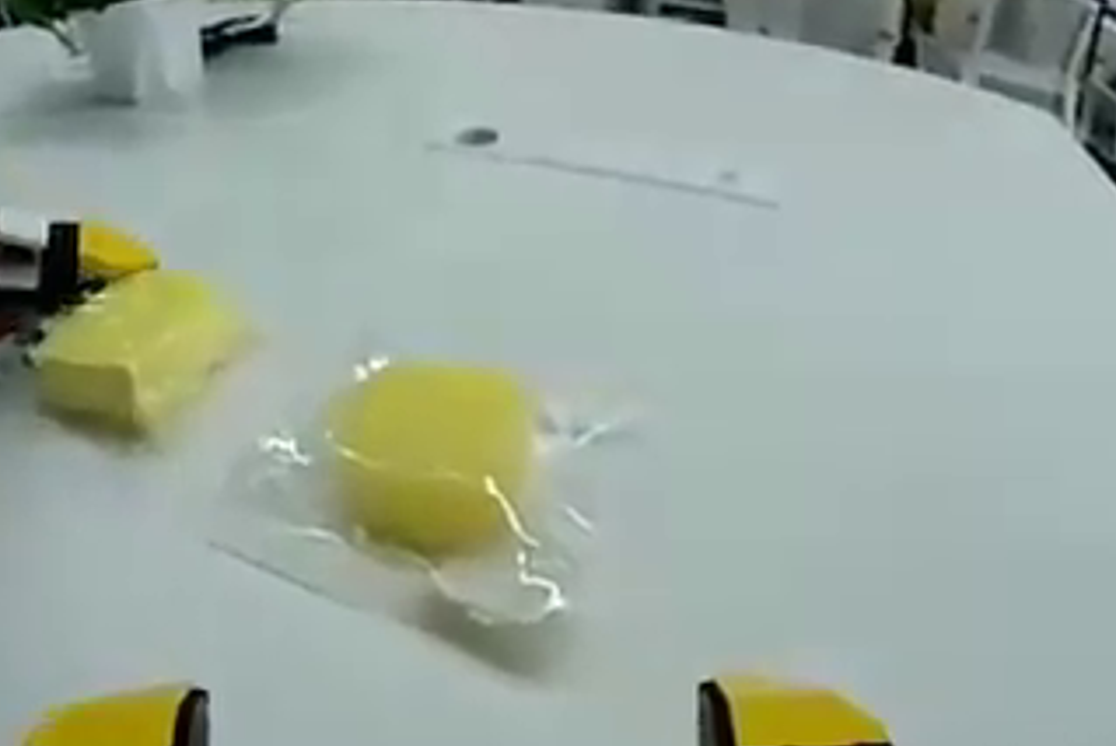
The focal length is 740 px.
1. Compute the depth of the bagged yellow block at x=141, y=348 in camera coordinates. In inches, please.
13.2 inches
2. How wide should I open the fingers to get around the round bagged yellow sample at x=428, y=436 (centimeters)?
7.7 centimeters
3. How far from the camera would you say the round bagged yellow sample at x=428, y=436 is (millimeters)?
285 millimeters
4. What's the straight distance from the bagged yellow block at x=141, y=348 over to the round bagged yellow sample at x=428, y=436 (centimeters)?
15.4 centimeters
